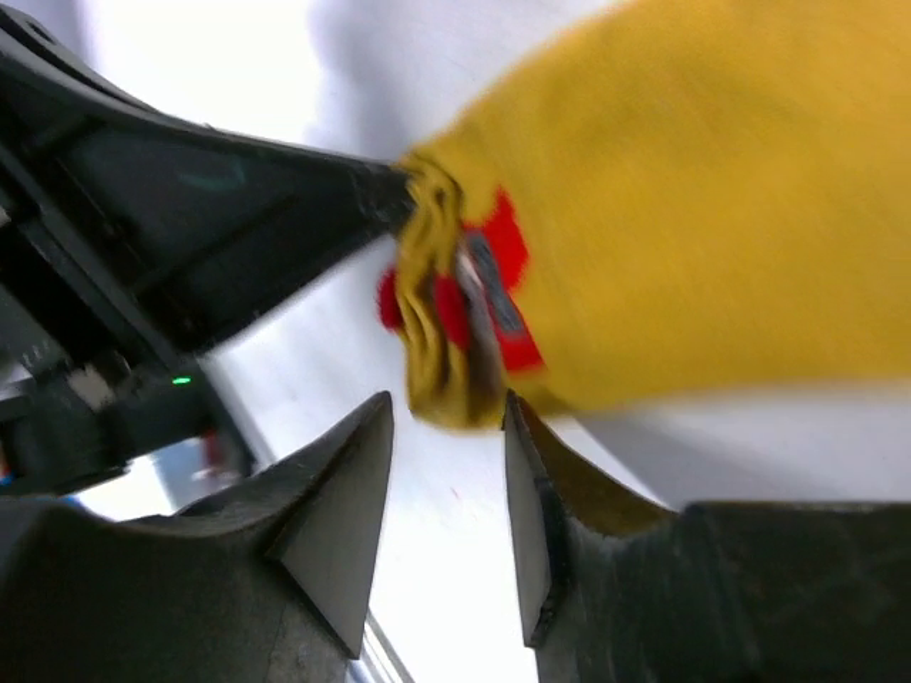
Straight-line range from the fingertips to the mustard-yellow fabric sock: 7.9 centimeters.
